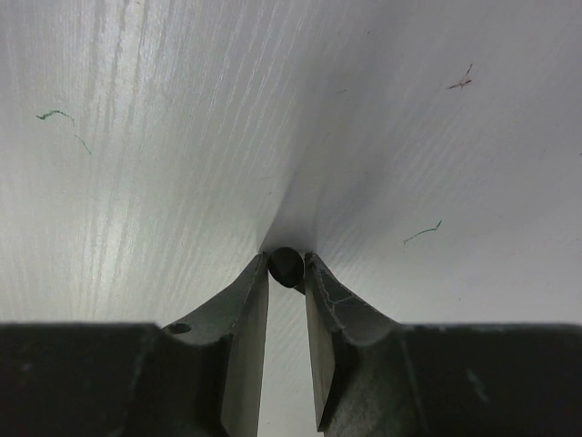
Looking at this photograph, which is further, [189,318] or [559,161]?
[559,161]

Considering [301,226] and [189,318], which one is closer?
[189,318]

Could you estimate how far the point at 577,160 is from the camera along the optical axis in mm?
121

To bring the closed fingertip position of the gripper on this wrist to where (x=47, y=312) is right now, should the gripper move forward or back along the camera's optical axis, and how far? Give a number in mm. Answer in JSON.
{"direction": "forward", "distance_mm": 25}

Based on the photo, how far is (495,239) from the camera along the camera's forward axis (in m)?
0.144

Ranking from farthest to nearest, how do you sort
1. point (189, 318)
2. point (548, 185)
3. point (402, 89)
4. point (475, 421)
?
1. point (548, 185)
2. point (402, 89)
3. point (189, 318)
4. point (475, 421)

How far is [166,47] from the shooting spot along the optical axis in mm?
97

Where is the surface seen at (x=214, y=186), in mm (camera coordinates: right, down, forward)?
(-27, -12, 127)

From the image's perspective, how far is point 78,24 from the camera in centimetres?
9.3

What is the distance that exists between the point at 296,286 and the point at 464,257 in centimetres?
7.3

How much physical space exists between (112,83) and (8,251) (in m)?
0.096

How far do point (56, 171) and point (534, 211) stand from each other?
6.92 inches

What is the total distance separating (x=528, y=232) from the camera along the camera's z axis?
142 mm

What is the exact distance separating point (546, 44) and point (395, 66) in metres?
0.041

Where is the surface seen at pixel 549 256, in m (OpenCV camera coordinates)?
(0.111, 0.016, 0.150)

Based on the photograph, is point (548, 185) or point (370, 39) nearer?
point (370, 39)

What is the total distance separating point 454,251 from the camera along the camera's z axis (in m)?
0.148

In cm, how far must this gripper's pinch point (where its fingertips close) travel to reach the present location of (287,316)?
4.2

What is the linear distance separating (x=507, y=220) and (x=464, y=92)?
60 mm

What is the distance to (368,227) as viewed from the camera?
14.0cm

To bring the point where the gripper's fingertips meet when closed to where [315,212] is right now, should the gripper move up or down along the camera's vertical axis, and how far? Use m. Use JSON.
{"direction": "up", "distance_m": 0.020}

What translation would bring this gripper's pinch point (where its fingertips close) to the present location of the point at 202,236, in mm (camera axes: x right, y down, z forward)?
(-34, -10, -7)

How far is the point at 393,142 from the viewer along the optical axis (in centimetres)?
11.6

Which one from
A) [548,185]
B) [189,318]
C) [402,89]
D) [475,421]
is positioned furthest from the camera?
[548,185]

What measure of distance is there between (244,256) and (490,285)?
11.3 centimetres

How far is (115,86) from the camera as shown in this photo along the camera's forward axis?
104 millimetres

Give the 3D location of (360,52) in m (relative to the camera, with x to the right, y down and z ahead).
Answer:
(0.019, -0.047, 0.098)
